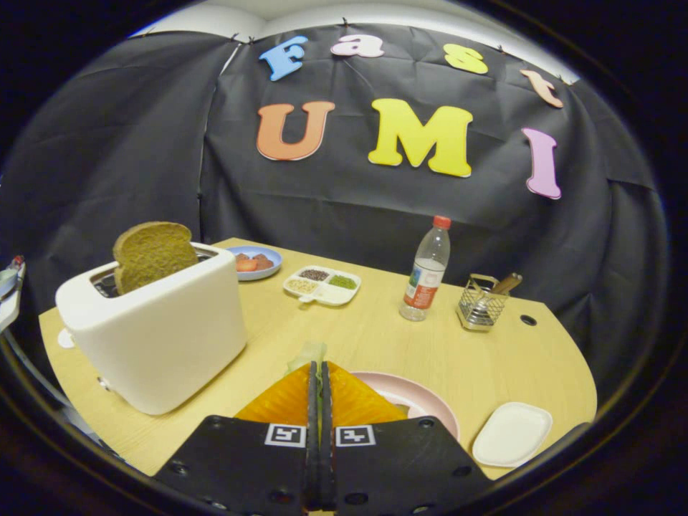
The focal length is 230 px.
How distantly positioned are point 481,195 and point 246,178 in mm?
902

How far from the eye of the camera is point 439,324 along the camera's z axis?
441 mm

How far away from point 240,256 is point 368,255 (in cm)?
44.1

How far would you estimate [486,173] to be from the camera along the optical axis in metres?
0.643

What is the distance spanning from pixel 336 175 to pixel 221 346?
0.733 m

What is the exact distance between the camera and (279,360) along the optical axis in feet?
0.943

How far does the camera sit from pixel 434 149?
67.7 centimetres

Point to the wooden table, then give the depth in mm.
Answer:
(380, 344), 359 mm

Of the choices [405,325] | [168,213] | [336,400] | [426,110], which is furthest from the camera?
[168,213]

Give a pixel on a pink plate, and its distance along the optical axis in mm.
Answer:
(419, 394), 225 mm

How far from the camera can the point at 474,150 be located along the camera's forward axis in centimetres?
63.3

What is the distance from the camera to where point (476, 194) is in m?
0.677

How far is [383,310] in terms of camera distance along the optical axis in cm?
47.5

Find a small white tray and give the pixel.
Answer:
(512, 433)

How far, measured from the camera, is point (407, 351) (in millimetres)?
344

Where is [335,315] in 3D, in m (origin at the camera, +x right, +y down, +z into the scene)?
(-0.015, 0.127, 0.431)

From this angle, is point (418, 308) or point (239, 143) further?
point (239, 143)

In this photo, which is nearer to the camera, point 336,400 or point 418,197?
point 336,400

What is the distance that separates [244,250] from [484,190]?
2.752ft

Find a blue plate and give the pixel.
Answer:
[258, 275]

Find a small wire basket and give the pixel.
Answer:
[481, 304]

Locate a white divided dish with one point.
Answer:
[322,284]

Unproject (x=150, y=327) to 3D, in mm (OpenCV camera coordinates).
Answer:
(-160, 66, 132)
